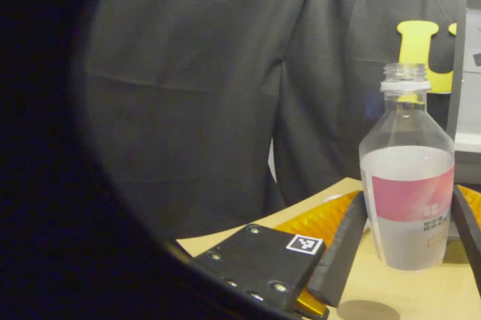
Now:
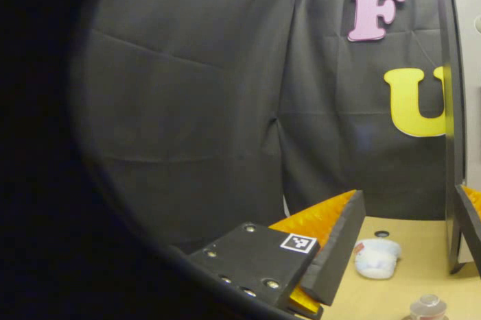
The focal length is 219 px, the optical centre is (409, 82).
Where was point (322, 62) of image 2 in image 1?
[338, 10]
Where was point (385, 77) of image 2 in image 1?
[398, 27]
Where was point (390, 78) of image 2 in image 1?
[403, 28]
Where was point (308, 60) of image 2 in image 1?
[324, 8]
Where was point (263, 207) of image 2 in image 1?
[248, 151]
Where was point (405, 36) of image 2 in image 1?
out of view
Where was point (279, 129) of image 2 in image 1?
[283, 71]
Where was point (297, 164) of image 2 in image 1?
[294, 108]
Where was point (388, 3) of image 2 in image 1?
out of view
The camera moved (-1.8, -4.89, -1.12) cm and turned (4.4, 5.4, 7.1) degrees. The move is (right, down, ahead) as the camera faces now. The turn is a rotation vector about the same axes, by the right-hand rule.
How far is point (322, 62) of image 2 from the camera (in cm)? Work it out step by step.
In image 1: (338, 10)
Lens distortion: too large to triangulate
Depth by eye ≈ 30.3 cm
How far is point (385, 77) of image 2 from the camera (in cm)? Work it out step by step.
In image 1: (398, 27)
Lens distortion: too large to triangulate
Depth by eye ≈ 29.8 cm
